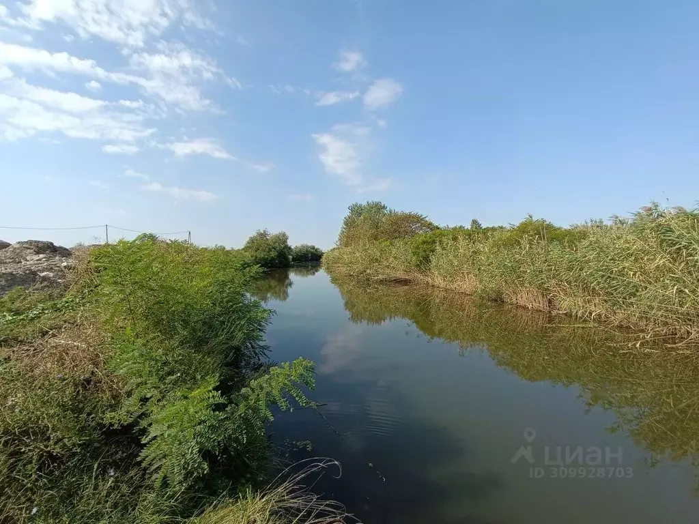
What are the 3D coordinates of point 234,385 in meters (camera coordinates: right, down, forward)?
(-1.60, 1.72, 4.69)

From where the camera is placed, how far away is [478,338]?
9062 millimetres

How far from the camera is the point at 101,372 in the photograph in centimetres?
329

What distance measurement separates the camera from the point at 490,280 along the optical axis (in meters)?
13.5

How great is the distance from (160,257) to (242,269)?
13.8 ft

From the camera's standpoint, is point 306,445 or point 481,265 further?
point 481,265

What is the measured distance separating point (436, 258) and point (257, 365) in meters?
13.6

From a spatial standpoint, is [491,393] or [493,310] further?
[493,310]

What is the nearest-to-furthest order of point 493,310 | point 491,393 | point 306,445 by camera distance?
point 306,445 → point 491,393 → point 493,310

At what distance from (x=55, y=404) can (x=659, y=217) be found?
1085 centimetres

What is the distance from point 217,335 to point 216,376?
1.59 meters

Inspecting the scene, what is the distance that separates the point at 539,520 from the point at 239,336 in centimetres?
392

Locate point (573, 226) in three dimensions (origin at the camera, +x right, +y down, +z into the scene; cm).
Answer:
(856, -135, 1291)

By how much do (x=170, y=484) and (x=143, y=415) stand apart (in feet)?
4.08

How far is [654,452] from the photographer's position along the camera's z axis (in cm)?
400

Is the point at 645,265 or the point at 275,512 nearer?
the point at 275,512

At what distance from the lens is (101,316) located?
4184 mm

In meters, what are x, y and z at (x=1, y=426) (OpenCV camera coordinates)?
(-2.49, 1.17, 2.41)

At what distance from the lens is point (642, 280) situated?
770cm

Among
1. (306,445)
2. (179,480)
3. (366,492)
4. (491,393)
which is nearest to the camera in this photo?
(179,480)

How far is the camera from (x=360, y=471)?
366 cm

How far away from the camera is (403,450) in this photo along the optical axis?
4066 millimetres

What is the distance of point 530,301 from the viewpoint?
1187cm
